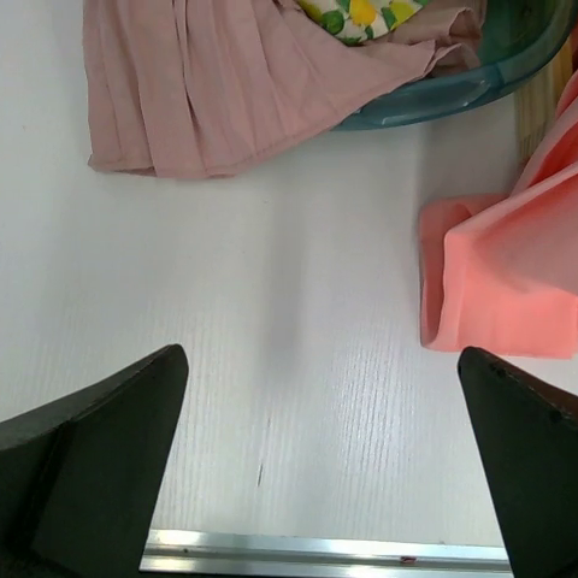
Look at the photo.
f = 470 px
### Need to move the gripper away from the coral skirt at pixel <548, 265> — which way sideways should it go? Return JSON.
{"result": "left"}

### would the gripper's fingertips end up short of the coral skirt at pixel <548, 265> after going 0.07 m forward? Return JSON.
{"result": true}

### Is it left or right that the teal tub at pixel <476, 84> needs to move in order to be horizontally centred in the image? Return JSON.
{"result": "left"}

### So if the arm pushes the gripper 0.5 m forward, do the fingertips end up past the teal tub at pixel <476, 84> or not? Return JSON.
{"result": true}

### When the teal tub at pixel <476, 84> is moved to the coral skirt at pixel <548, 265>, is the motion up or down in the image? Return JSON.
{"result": "down"}

